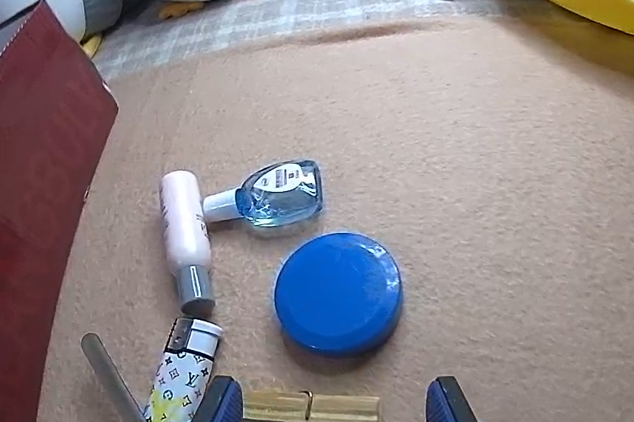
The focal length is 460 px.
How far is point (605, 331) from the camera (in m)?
0.16
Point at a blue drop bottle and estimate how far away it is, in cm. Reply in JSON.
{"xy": [279, 195], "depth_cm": 19.9}
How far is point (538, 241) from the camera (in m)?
0.18
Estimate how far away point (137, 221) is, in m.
0.23
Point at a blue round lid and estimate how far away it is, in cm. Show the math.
Pixel: (336, 292)
Opposite edges: (274, 294), (401, 294)
Apparent size = 401 - 274 = 127 px
Real size ≈ 5.0 cm
Depth = focal length × real size / apparent size = 460 × 5.0 / 127 = 18.1 cm
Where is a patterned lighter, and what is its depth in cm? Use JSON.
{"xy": [184, 371], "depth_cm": 17.5}
